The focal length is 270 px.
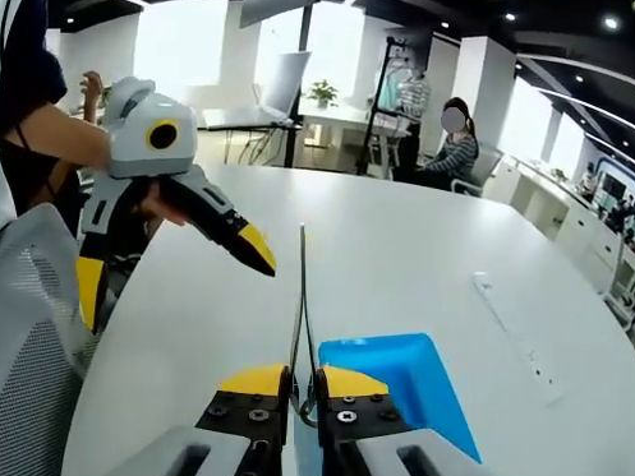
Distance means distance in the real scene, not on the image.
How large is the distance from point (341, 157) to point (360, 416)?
2.997m

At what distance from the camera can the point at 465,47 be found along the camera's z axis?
121.37 inches

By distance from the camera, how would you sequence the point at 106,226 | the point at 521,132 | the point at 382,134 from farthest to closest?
1. the point at 521,132
2. the point at 382,134
3. the point at 106,226

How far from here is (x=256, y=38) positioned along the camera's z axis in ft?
10.825

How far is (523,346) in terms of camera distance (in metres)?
0.313

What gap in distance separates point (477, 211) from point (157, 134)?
2.880 feet

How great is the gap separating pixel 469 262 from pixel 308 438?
458mm

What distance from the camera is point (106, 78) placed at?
8.839 feet

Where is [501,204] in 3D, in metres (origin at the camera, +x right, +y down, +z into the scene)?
(0.756, -0.140, 0.918)

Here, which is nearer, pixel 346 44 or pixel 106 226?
pixel 106 226

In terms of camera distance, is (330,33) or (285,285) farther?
(330,33)

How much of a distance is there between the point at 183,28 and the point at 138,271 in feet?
15.414

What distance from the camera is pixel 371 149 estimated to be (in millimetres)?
2331

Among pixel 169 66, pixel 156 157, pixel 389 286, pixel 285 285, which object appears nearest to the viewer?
pixel 156 157

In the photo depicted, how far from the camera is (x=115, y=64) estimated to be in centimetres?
272.7

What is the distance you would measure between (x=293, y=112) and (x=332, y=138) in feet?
7.749

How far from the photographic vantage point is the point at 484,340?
0.321 m

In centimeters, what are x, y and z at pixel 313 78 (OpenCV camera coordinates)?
(-3.5, -245.5, 363.3)

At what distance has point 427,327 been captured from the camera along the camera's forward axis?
0.334 metres

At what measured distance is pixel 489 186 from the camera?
2777 mm

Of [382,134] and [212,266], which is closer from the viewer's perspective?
[212,266]

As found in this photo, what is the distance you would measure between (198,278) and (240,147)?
3.442m

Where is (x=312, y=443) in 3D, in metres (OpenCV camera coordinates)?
(-0.002, 0.183, 0.190)
